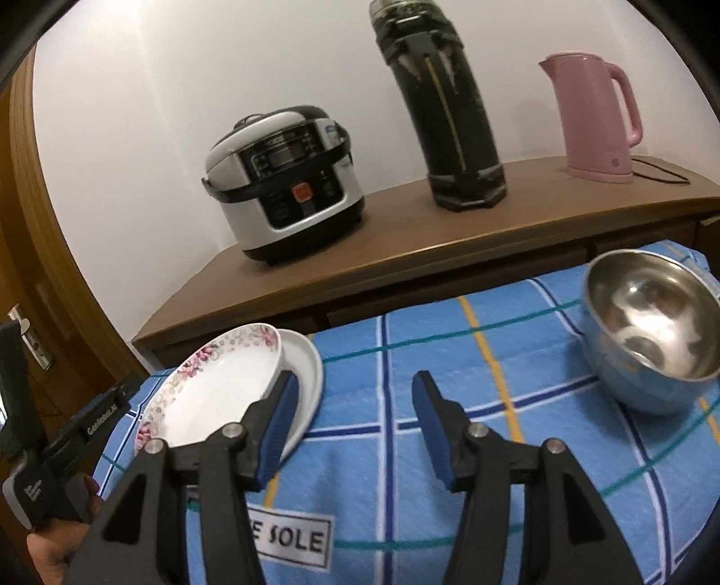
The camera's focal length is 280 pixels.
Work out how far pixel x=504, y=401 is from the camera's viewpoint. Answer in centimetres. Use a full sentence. The depth of pixel x=504, y=401 is 14.9 centimetres.
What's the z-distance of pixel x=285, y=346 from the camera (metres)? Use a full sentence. Relative to the camera, pixel x=285, y=346 sits at a depth of 0.281 metres.
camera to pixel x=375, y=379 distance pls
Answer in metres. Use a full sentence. In this image, the depth of pixel x=375, y=379 is roughly 0.206 metres.
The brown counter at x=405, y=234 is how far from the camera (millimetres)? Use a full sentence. The distance between the lens and the brown counter at x=405, y=234 is 308 millimetres.
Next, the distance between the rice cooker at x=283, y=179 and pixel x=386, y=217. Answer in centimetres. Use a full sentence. The rice cooker at x=283, y=179 and pixel x=386, y=217 sit about 16.3 centimetres from each other.
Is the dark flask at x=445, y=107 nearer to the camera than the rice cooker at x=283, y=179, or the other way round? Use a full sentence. Measured from the camera, the closer of the rice cooker at x=283, y=179 and the dark flask at x=445, y=107 is the dark flask.
